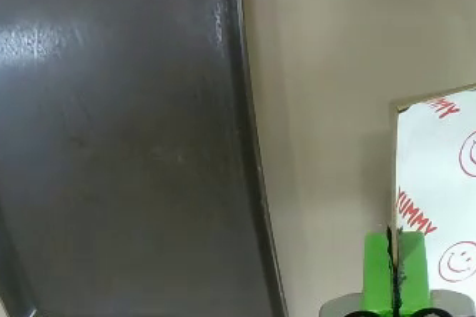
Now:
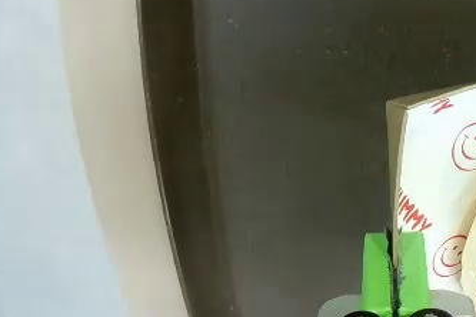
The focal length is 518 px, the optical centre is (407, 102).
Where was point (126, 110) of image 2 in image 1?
out of view
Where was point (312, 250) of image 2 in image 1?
[26, 166]
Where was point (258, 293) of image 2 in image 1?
[8, 209]
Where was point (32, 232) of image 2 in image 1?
out of view
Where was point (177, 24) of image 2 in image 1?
out of view
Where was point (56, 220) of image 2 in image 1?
out of view
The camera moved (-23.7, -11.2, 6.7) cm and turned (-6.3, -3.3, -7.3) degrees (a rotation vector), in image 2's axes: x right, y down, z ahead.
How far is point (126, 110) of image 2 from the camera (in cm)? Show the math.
Match in image 1: out of view, so can't triangulate
Depth by eye: about 26.3 cm
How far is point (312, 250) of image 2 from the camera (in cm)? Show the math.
Match in image 1: (26, 166)
Lens distortion: too large to triangulate
Depth by eye: about 29.4 cm
